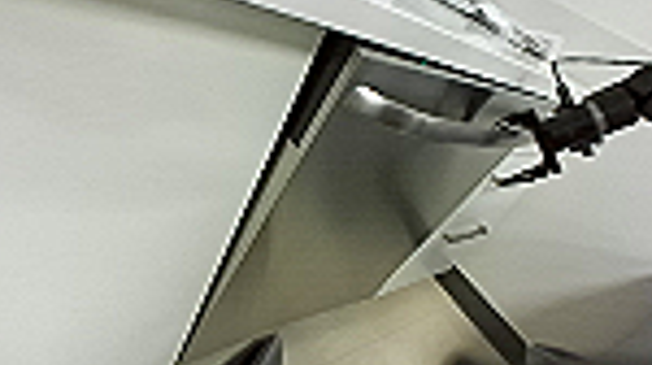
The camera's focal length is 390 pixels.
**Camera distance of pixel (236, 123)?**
44.6 centimeters or so.

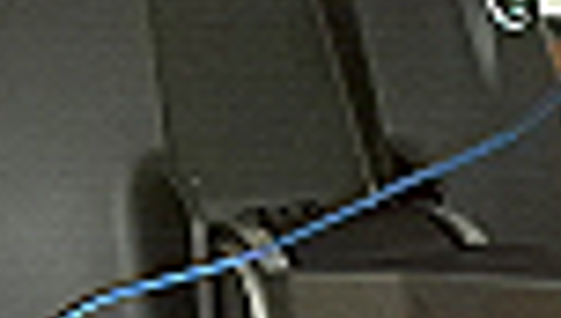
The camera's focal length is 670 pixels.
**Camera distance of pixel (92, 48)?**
45.6 centimeters or so.

